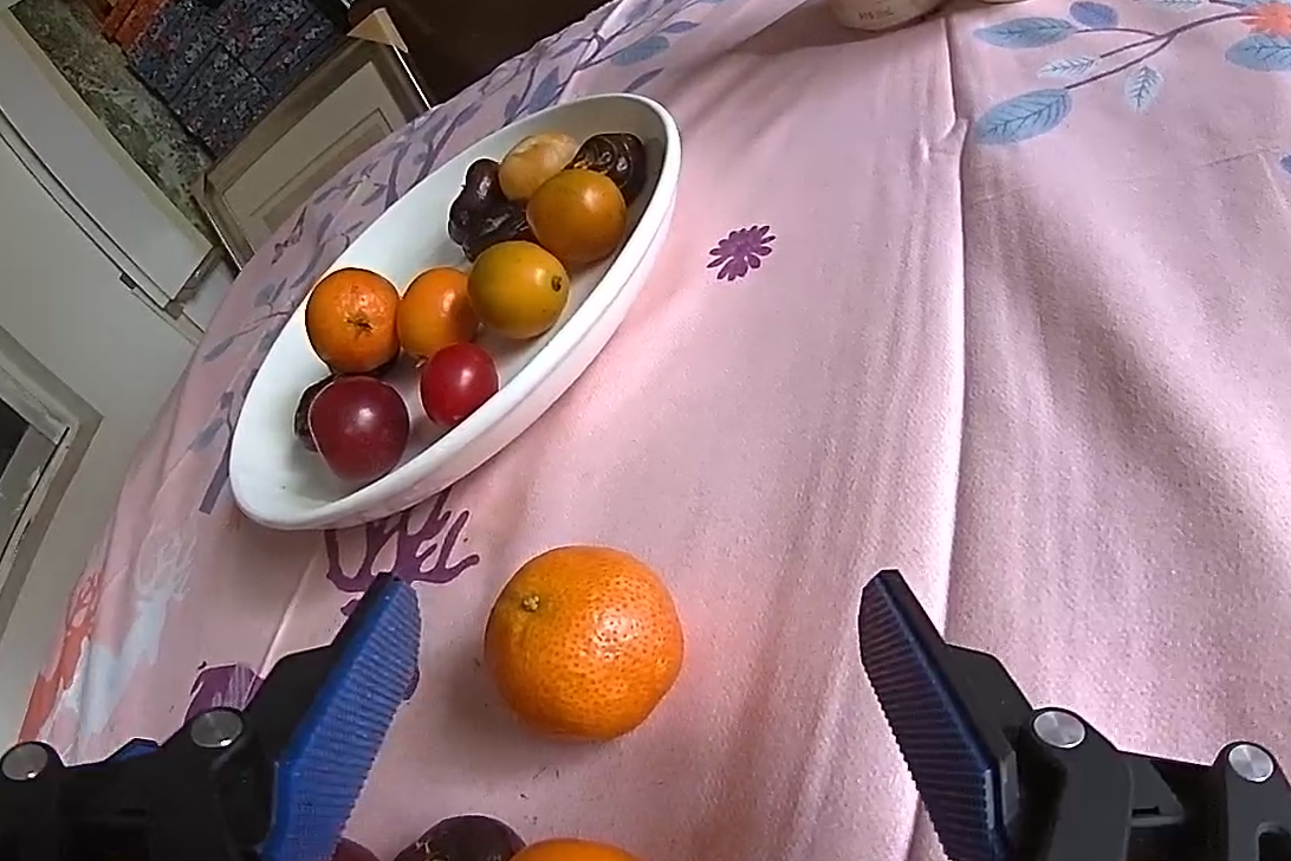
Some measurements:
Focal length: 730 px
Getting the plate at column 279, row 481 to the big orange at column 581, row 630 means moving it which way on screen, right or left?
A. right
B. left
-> A
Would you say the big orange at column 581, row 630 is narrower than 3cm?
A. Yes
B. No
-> B
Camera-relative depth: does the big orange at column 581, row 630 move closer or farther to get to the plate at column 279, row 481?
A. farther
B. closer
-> A
